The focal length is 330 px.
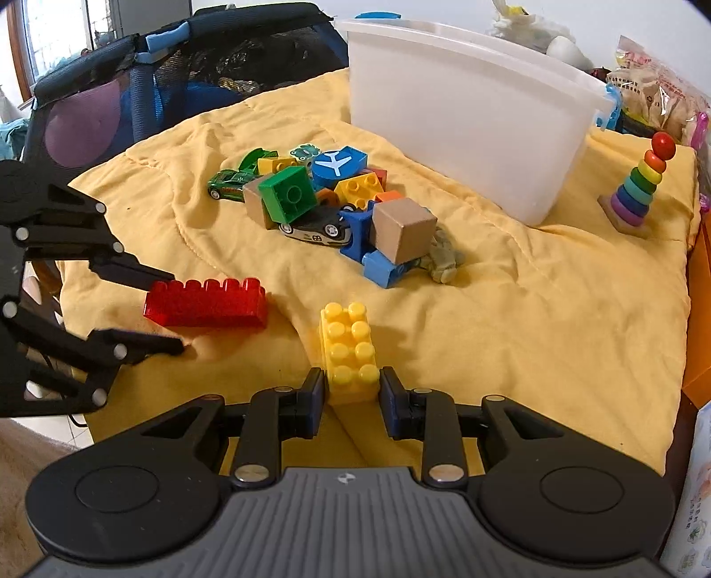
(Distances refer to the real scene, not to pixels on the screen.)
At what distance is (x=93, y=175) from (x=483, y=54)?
414mm

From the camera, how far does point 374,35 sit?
0.730 ft

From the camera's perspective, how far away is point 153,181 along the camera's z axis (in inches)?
10.67

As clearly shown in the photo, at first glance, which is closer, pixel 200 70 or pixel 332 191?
pixel 332 191

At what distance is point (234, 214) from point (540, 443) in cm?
25.4

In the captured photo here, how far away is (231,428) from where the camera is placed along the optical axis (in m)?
0.085

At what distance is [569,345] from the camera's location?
0.186 meters

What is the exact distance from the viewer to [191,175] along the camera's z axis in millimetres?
275

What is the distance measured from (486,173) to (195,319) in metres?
0.247

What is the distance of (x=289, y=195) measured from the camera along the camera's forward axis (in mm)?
210

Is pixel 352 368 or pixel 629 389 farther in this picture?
pixel 629 389

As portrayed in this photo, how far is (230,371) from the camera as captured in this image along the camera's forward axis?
171mm

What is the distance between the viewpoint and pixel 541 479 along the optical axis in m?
0.049

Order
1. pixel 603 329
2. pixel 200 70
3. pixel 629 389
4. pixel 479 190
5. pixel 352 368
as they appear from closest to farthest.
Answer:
pixel 352 368 → pixel 629 389 → pixel 603 329 → pixel 479 190 → pixel 200 70

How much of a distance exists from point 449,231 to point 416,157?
3.96 inches

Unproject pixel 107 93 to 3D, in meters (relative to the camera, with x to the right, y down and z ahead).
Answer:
(-0.591, -0.499, 0.510)

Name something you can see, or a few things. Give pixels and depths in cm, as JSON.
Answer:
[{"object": "white bin", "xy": [467, 111], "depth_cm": 22.4}, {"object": "yellow brick", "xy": [349, 347], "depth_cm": 14.3}]

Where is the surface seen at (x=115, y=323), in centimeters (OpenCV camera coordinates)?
(-15.5, 1.5, 17.5)
